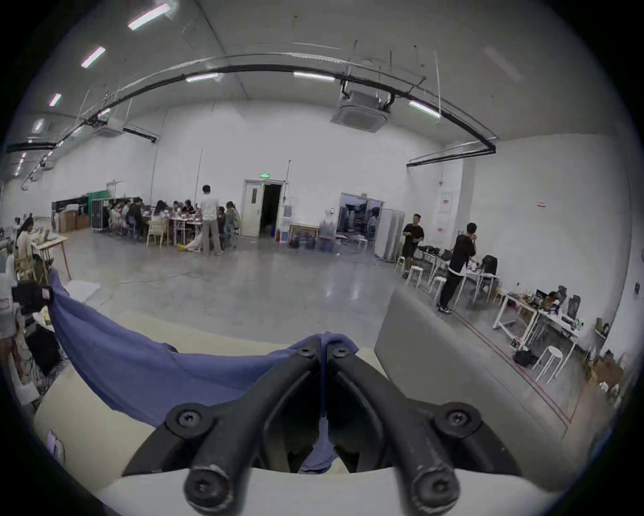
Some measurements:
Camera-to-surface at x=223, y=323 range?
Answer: It's 1.91 metres away.
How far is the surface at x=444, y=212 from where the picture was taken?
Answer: It's 6.21 metres away.
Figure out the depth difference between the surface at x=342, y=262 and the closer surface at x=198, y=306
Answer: by 3.29 metres
